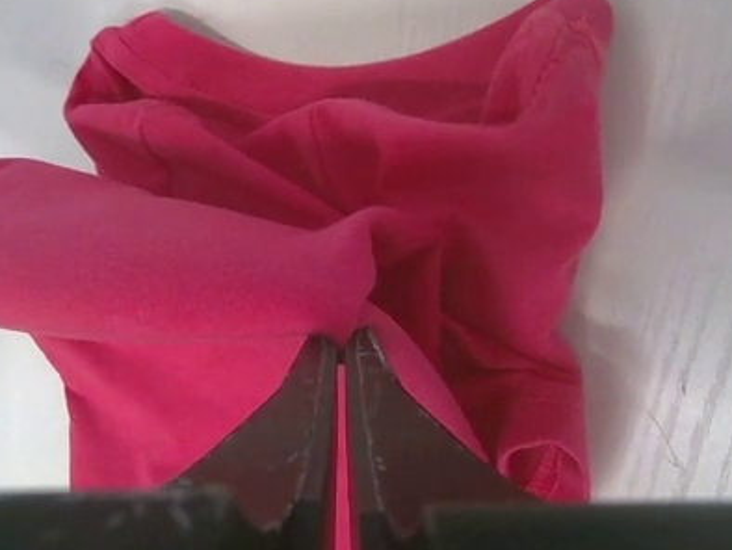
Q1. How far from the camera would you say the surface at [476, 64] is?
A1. approx. 22.5 centimetres

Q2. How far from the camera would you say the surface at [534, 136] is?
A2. approx. 20.9 centimetres

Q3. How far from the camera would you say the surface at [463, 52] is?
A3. approx. 22.4 centimetres

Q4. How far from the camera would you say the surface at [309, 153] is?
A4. approx. 23.7 centimetres

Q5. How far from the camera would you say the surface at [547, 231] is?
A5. approx. 21.8 centimetres

